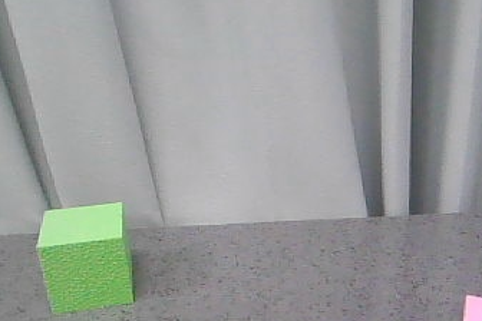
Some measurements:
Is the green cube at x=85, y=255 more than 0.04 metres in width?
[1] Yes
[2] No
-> [1] Yes
